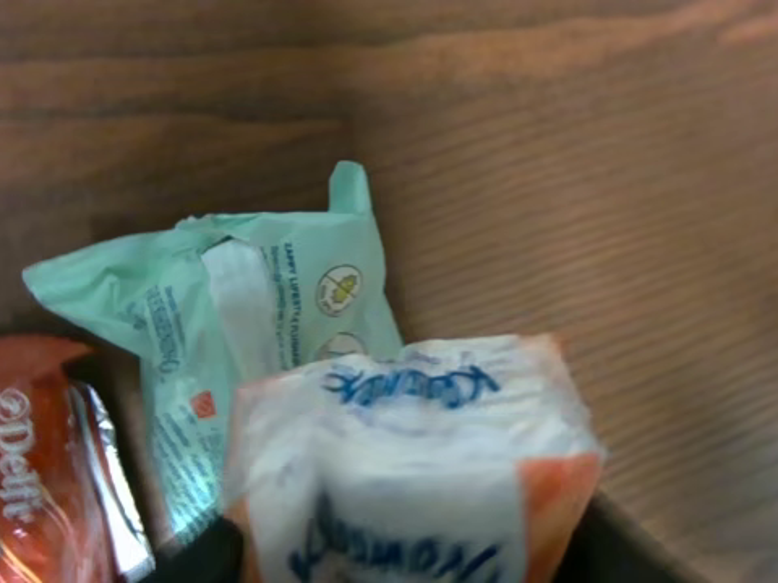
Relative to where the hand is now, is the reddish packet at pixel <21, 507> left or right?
Left, judging by the image.
